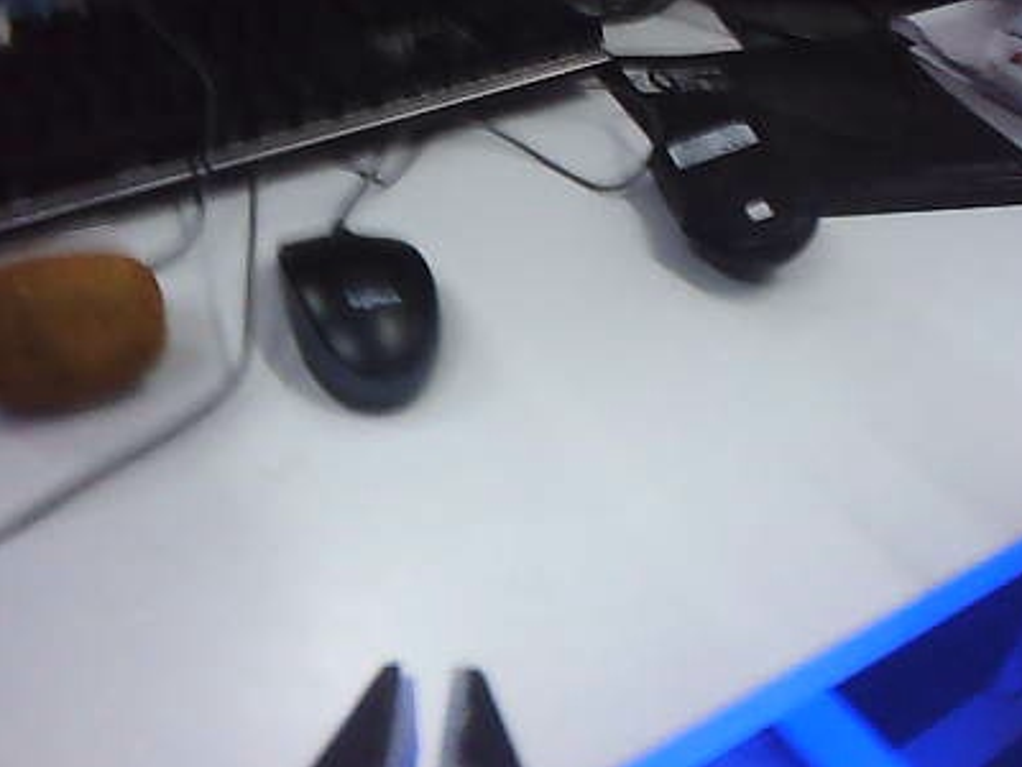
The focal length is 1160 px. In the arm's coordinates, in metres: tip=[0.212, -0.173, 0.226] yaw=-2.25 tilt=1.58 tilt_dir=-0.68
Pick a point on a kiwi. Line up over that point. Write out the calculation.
Kiwi: at (54, 333)
Going straight down, the gripper lands: below the picture
Offset right in the picture ≈ -0.147 m
Offset up in the picture ≈ 0.263 m
Picture right, in the arm's axes = (cos(yaw), sin(yaw)) = (cos(-2.25), sin(-2.25)) = (-0.628, -0.778)
Picture up, in the arm's axes = (-sin(yaw), cos(yaw)) = (0.778, -0.628)
Move = offset right × picture right + offset up × picture up = -0.147 × (-0.628, -0.778) + 0.263 × (0.778, -0.628) = (0.297, -0.051) m
Target = tip + move = (0.212, -0.173) + (0.297, -0.051) = (0.509, -0.224) m
Length of the move = √(0.297² + (-0.051)²) = 0.301 m
Lined up to begin with (within 0.02 m)? 0.301 ≥ 0.02, so no
